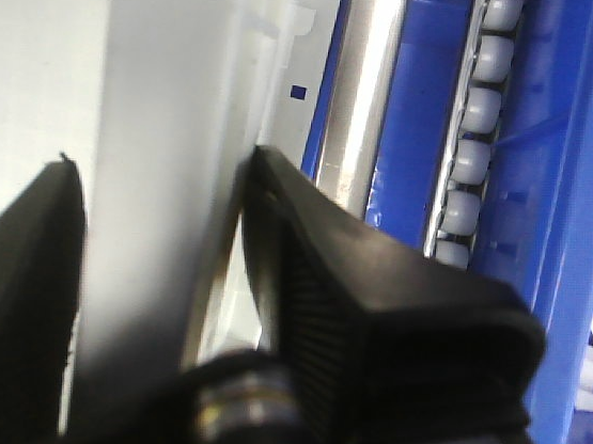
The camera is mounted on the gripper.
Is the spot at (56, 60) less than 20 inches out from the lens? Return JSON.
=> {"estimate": true}
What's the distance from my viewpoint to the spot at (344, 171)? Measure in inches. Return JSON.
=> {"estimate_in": 12.0}
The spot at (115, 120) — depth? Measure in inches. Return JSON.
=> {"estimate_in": 3.3}
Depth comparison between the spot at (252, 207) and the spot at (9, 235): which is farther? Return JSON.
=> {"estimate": "spot at (252, 207)"}
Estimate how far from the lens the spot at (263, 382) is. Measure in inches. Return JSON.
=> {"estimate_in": 2.3}
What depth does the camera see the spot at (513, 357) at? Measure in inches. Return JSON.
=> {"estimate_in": 2.4}
